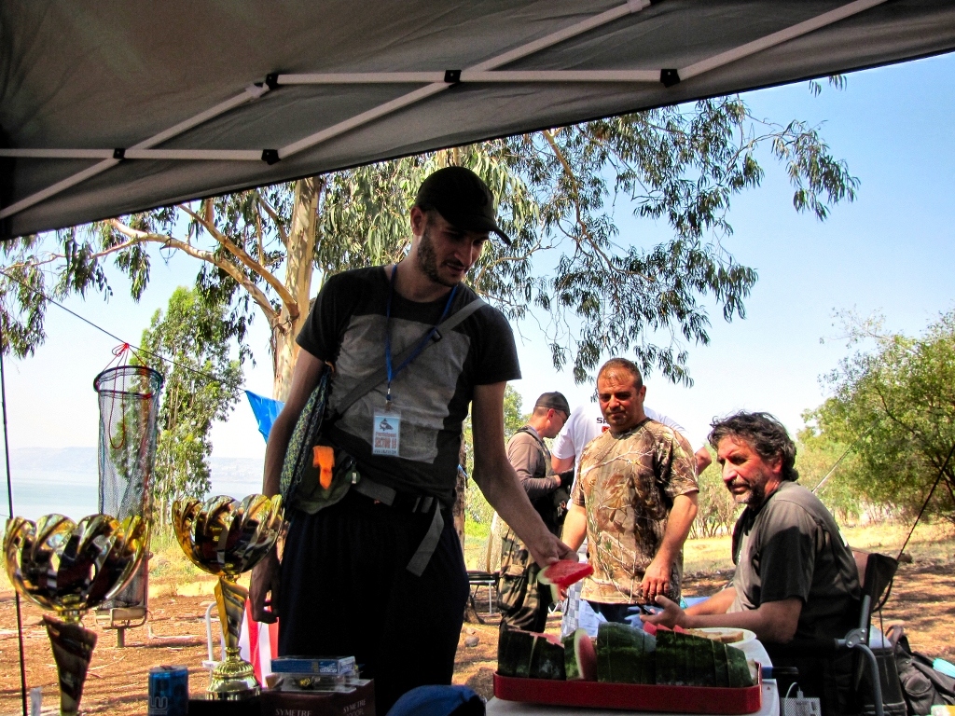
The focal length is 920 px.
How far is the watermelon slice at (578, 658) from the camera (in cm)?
146.8
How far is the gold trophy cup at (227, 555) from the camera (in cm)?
114.8
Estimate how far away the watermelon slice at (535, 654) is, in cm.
147.7
